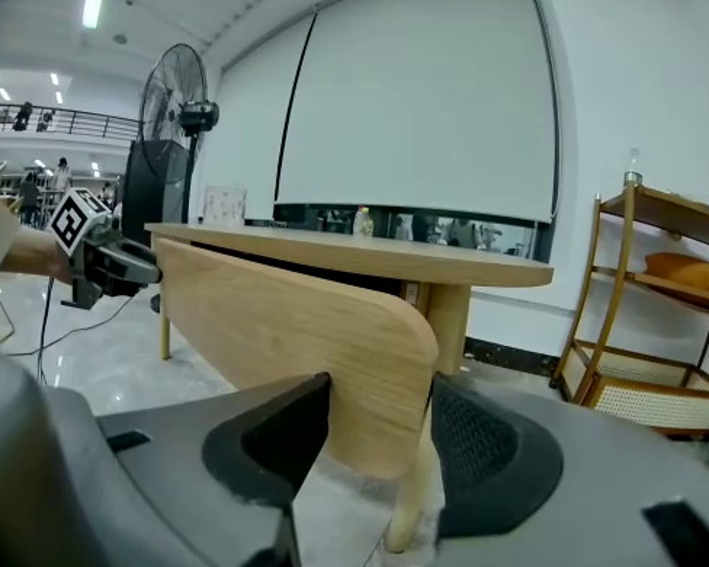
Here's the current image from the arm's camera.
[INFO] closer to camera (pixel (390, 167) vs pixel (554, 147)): Pixel (554, 147)
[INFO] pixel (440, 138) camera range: 35.7 in
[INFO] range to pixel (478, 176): 33.5 in
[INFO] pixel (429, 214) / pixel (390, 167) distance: 13.1 in
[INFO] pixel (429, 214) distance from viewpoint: 42.4 in
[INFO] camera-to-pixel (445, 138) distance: 35.2 in
